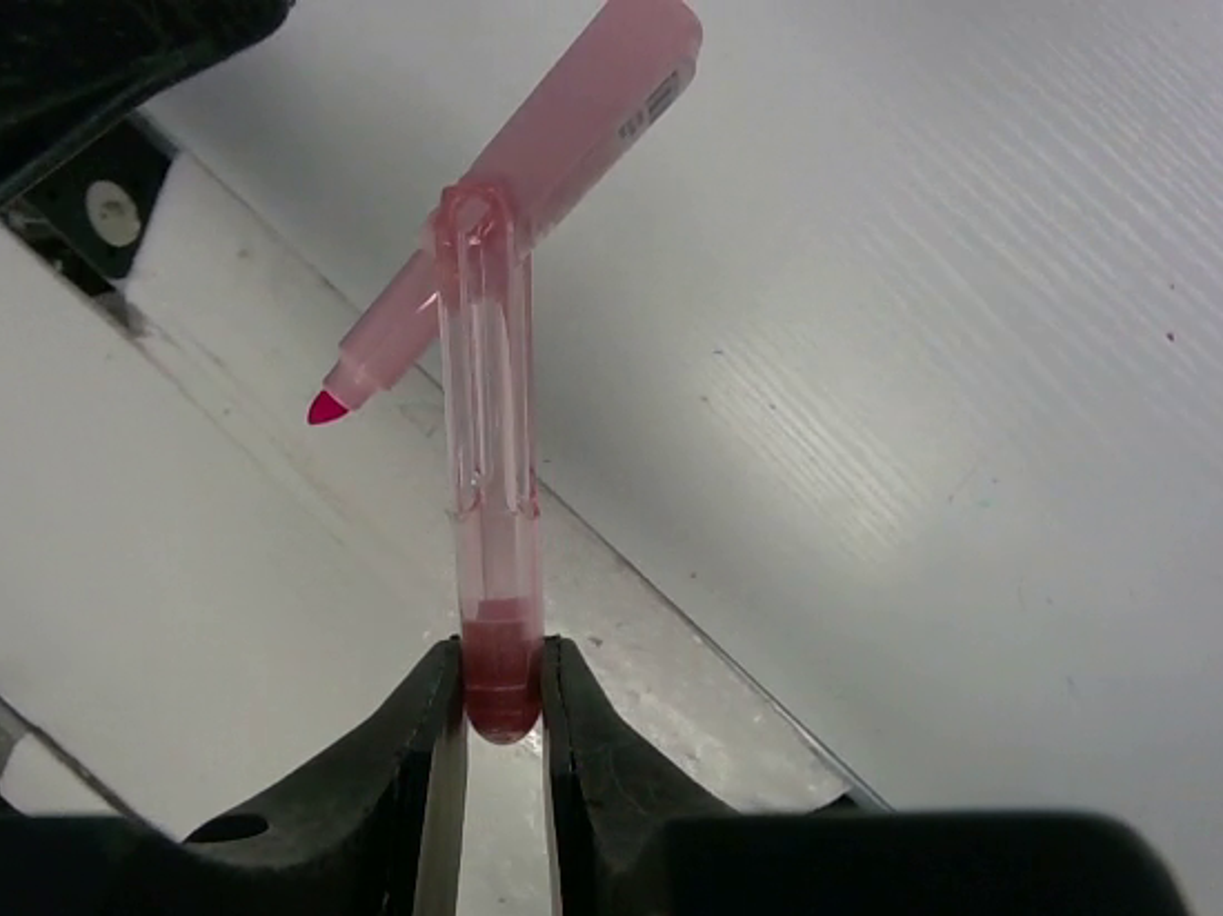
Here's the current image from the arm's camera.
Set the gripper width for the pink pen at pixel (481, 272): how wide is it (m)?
~0.013 m

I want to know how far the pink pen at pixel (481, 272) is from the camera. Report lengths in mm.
~123 mm

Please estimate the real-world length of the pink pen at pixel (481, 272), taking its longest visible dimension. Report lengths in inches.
~3.3 in

